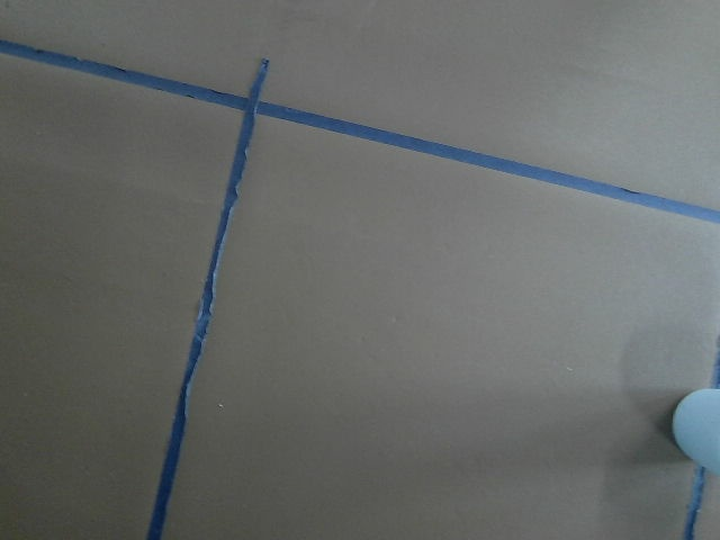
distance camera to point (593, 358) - 409 millimeters.
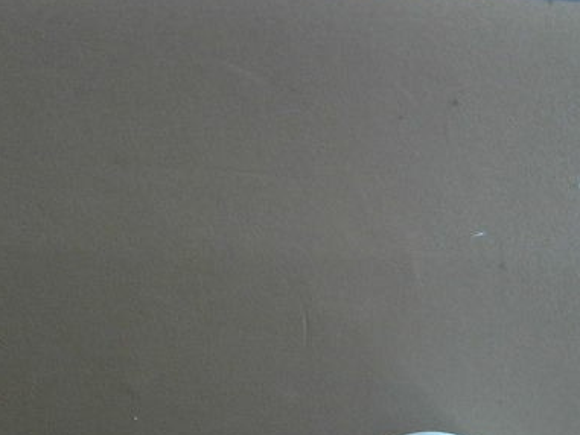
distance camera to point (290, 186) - 200 millimeters.
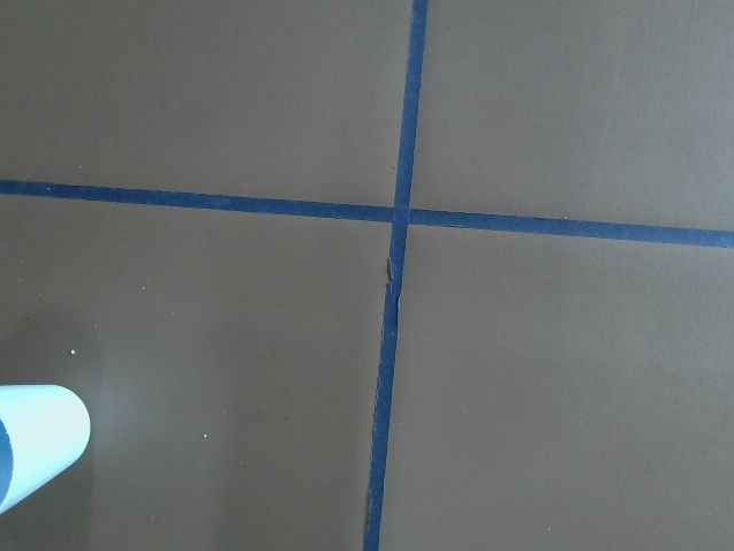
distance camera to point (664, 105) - 337 millimeters.
